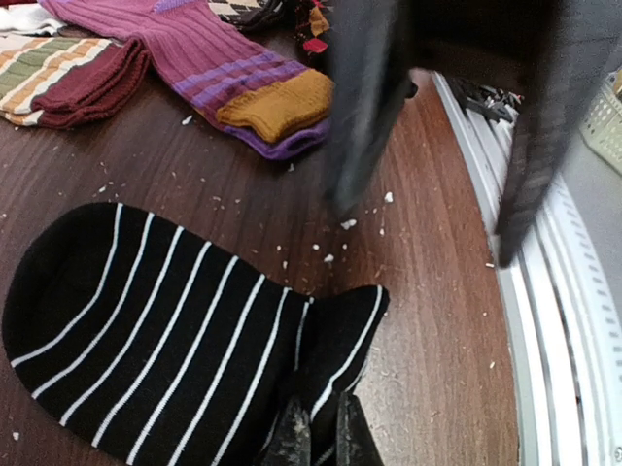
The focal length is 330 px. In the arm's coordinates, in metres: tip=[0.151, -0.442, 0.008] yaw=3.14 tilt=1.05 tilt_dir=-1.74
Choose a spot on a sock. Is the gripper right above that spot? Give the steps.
Sock: at (155, 330)
Spot straight below the gripper: (322, 409)
Gap right in the picture ≈ -0.055 m
Gap up in the picture ≈ 0.019 m
Picture right, in the arm's axes = (cos(yaw), sin(yaw)) = (cos(3.14), sin(3.14)) = (-1.000, 0.002)
Picture up, in the arm's axes = (-sin(yaw), cos(yaw)) = (-0.002, -1.000)
Move = gap right × picture right + gap up × picture up = -0.055 × (-1.000, 0.002) + 0.019 × (-0.002, -1.000) = (0.055, -0.019) m
New position = tip + move = (0.151, -0.442) + (0.055, -0.019) = (0.206, -0.461) m
Length of the move = √(0.055² + (-0.019)²) = 0.058 m
Lined up (within 0.02 m)? 0.058 ≥ 0.02, so no
